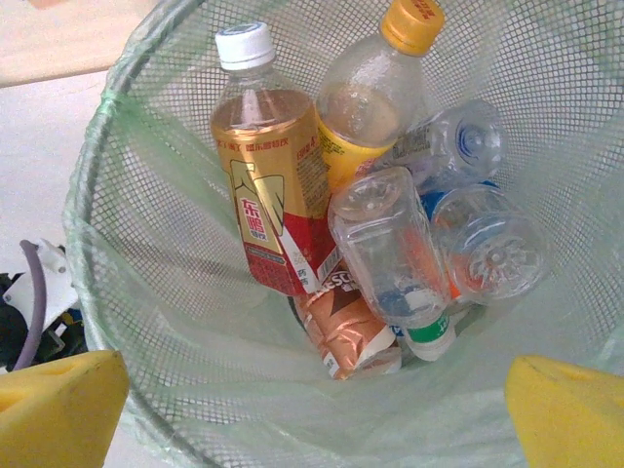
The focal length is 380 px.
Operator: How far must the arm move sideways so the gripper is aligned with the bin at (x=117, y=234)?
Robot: Left by 9.9 centimetres.
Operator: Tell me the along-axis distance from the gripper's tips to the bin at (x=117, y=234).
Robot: 10.1 centimetres.
